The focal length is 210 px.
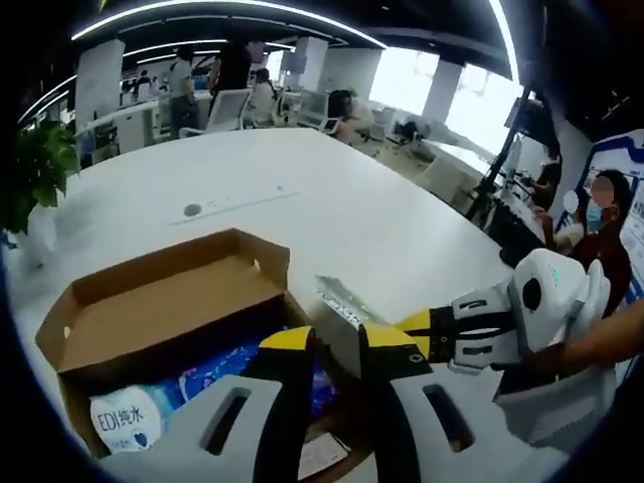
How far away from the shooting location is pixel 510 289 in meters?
0.13

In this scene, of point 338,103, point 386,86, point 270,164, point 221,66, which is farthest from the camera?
point 386,86

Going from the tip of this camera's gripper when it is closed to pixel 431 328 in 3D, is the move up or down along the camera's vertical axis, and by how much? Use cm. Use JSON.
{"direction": "down", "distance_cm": 3.0}

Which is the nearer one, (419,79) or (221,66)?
(221,66)

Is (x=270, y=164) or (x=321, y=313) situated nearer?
(x=321, y=313)

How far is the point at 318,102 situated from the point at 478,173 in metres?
2.23

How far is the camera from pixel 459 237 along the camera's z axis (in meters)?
0.49

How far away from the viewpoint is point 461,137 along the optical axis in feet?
11.37

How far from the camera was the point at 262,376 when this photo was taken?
67mm

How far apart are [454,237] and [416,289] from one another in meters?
0.25

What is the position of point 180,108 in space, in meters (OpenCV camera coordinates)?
(-1.758, -1.459, 1.695)

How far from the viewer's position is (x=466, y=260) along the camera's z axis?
0.43 meters

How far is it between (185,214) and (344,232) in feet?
1.05

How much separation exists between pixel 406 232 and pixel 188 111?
2.73m

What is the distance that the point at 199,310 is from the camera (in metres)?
0.16

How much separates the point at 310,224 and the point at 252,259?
17.5 centimetres

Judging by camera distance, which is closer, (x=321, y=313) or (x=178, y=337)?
(x=178, y=337)

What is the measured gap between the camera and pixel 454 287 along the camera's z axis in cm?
35.1

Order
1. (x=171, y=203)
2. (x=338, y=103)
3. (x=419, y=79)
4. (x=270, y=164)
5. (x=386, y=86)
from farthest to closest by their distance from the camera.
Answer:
(x=386, y=86) > (x=419, y=79) > (x=338, y=103) > (x=270, y=164) > (x=171, y=203)

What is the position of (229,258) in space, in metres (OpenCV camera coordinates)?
(-0.144, 0.035, 0.278)

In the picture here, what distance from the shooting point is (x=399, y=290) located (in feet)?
1.07

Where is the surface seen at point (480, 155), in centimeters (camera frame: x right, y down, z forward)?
(299.5, -155.8, 329.4)

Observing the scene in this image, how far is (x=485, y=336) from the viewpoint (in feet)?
0.42

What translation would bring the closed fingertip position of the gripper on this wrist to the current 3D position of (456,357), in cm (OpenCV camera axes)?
(10.2, 4.9, 0.2)

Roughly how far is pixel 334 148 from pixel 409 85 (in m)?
4.62

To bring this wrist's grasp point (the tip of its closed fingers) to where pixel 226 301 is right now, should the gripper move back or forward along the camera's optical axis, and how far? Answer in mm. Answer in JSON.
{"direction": "forward", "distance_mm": 46}

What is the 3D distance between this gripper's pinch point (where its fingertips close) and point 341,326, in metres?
0.15
